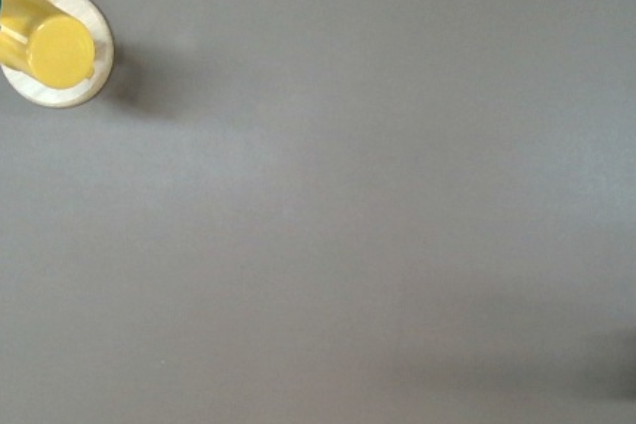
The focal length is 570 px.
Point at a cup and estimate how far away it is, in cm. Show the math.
Pixel: (41, 42)
Edges: (27, 73), (59, 9)
Size in pixels = √((59 − 27)² + (73 − 9)²) = 72 px
True size ≈ 6.3 cm
Distance = focal length × true size ÷ size in pixels = 570 × 6.3 ÷ 72 = 49.9 cm
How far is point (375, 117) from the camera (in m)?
0.644
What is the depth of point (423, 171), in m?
0.651
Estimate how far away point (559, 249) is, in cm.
65.9
